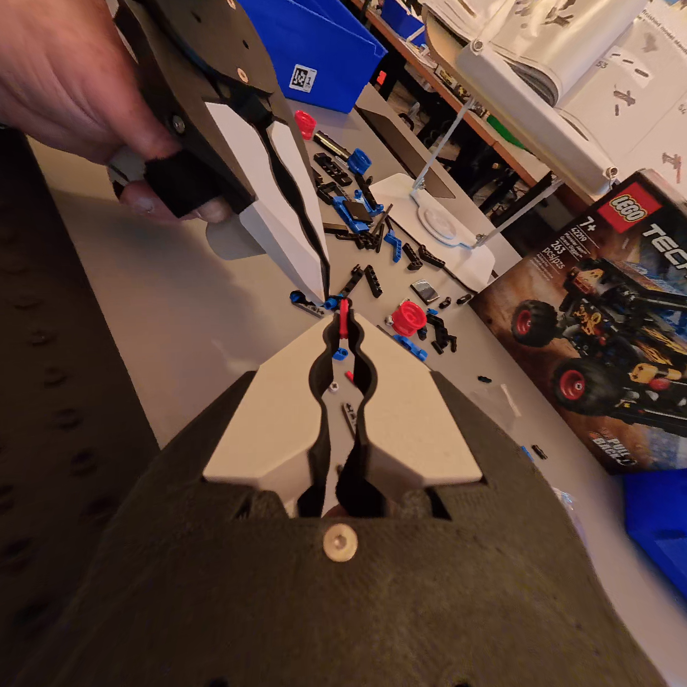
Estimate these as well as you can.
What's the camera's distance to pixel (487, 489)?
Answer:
about 2.4 inches
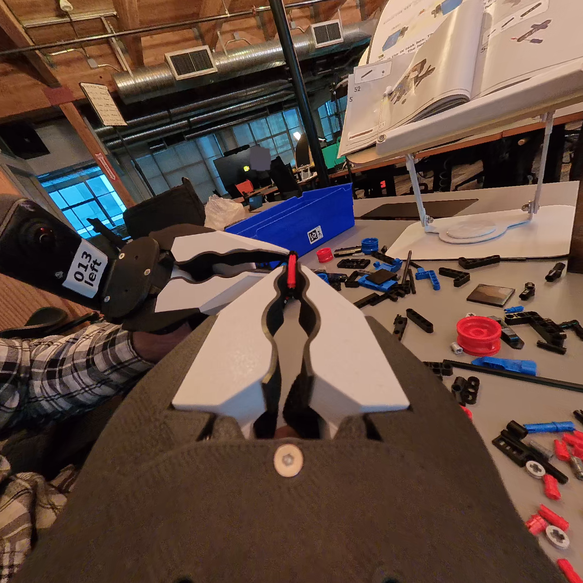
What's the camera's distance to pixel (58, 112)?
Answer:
about 163.9 inches
